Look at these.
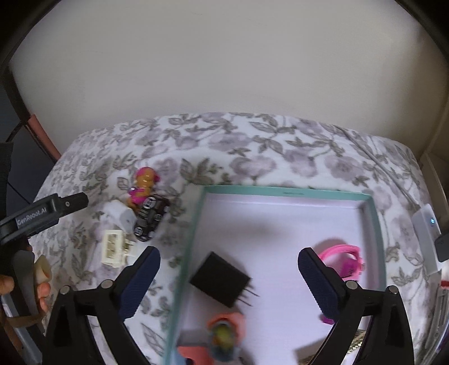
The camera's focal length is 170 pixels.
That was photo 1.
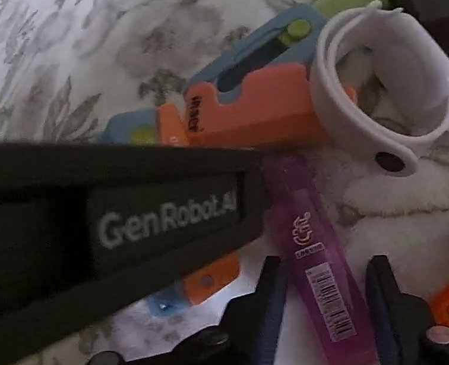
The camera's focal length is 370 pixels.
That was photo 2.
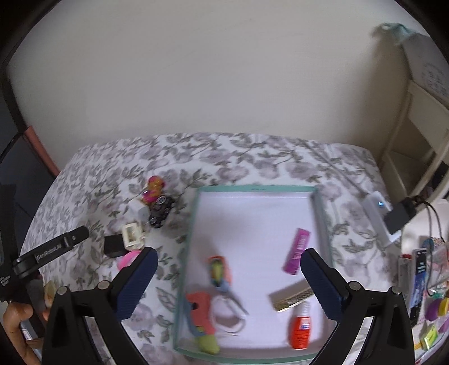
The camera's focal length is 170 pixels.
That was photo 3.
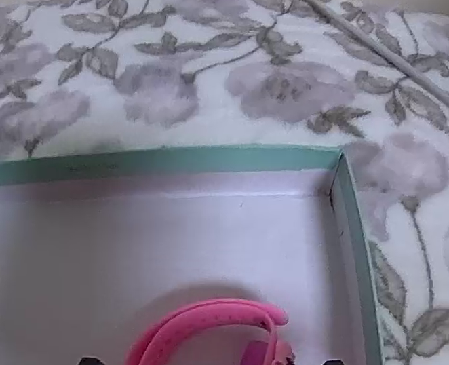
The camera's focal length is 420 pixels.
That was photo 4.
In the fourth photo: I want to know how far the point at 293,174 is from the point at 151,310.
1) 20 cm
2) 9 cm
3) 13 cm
2) 9 cm
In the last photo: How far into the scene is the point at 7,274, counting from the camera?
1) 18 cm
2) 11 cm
1) 18 cm
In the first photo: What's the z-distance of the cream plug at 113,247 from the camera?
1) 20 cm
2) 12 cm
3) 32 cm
1) 20 cm
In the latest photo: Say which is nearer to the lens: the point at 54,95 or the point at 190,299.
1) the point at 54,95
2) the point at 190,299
2) the point at 190,299
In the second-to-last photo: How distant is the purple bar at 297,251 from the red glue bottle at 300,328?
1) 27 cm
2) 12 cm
2) 12 cm
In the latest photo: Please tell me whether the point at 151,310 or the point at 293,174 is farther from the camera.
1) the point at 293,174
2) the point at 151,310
1) the point at 293,174
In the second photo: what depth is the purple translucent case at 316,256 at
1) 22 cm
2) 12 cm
2) 12 cm
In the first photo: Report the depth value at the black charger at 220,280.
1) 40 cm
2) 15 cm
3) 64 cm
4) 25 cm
2) 15 cm
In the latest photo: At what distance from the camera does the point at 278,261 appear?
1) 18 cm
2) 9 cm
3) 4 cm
1) 18 cm
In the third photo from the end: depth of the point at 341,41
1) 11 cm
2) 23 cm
1) 11 cm
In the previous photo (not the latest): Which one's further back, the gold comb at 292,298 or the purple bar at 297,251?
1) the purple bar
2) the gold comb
1) the purple bar
